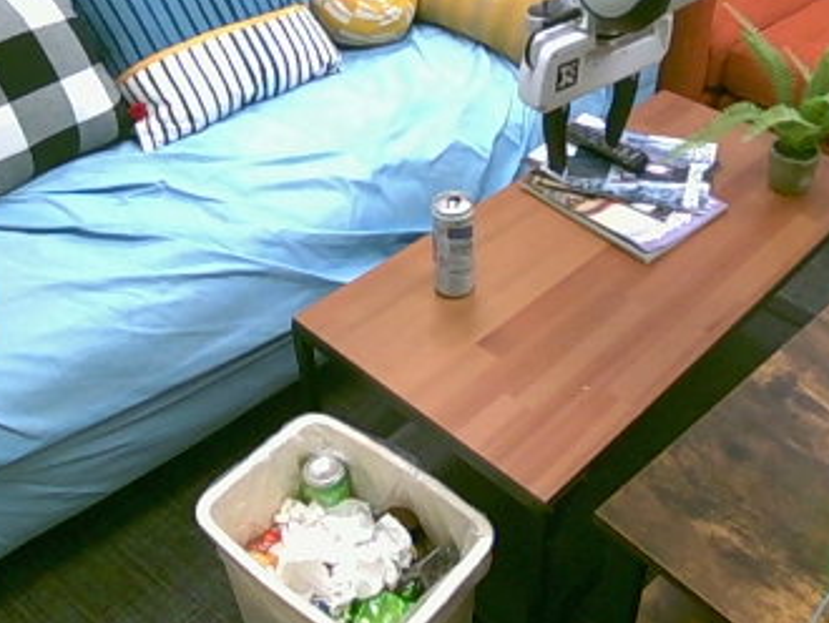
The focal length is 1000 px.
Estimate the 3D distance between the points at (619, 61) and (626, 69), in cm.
1.9
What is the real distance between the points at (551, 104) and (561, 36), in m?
0.07
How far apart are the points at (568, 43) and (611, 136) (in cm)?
18.8
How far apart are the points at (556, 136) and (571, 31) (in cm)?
12.2
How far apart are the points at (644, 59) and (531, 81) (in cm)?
15.8
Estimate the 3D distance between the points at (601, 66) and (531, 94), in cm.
9.0
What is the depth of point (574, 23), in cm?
99.3
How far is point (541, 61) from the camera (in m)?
0.97
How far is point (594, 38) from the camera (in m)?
1.00
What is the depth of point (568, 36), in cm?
98.6
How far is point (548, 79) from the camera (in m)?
0.98
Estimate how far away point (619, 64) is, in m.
1.05
